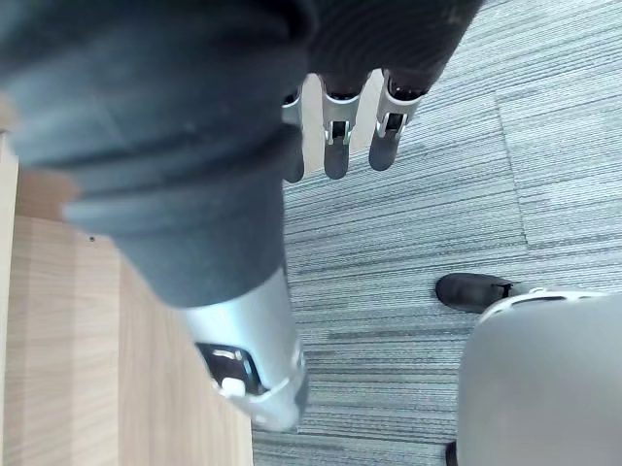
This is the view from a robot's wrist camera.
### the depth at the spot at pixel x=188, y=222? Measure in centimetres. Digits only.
4.8

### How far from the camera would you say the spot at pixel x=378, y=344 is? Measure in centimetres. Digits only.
59.2

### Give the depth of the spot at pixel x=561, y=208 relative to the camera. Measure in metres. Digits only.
0.499

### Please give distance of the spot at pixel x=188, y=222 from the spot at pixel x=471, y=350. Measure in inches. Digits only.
6.6

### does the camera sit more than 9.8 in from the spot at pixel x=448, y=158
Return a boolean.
true

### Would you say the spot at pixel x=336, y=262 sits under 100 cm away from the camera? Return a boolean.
true

